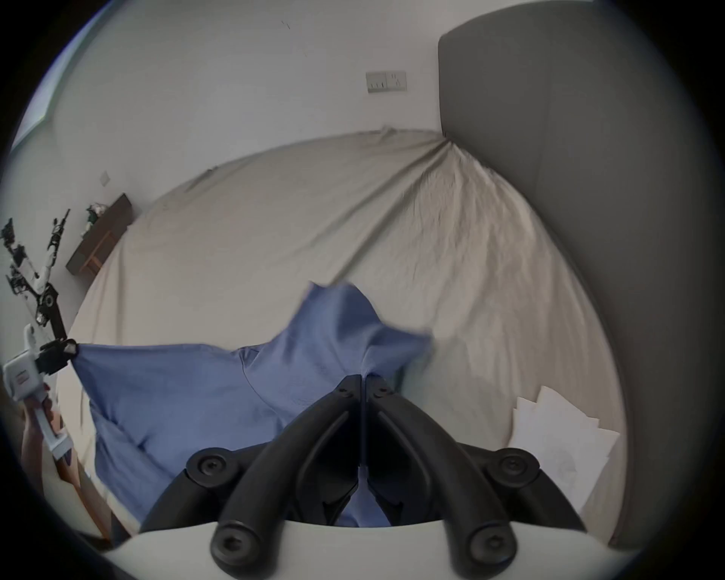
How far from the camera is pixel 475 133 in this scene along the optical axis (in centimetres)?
50.4

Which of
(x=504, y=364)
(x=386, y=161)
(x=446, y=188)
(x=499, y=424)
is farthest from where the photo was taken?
(x=386, y=161)

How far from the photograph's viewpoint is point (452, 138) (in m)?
0.699

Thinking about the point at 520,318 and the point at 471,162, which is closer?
the point at 520,318

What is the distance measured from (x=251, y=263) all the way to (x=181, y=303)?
0.568ft

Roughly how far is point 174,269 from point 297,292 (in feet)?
1.276

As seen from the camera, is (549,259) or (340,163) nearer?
(549,259)

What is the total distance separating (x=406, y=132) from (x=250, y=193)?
75.2 centimetres

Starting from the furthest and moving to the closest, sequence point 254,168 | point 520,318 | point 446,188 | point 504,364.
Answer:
point 254,168 → point 446,188 → point 520,318 → point 504,364

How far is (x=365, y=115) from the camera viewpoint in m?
0.812

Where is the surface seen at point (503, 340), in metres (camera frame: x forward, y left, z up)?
(0.220, -0.172, -0.061)

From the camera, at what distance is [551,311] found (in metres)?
0.228

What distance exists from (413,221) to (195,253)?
0.503 meters

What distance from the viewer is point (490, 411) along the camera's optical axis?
177 millimetres

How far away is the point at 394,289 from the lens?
0.939ft

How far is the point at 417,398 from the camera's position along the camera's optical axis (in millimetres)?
200

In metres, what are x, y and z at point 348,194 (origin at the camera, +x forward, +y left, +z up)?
(0.458, 0.031, 0.219)

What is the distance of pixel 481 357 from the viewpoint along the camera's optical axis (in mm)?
214

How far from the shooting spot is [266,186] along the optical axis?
57.3cm

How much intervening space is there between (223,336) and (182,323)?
0.390 feet

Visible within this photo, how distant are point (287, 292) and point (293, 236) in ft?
0.440

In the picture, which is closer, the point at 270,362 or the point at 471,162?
the point at 270,362

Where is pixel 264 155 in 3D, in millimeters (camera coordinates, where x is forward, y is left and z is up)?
(852, 481, 663)
